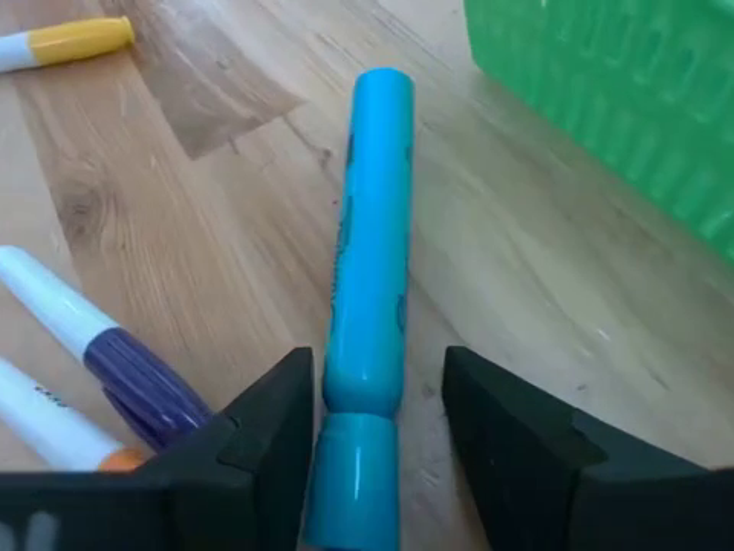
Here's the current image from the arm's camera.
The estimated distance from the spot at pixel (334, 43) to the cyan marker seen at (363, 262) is 103 millimeters.
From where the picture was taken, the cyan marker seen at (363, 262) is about 106 millimeters away.
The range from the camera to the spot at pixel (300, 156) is 149 millimeters.
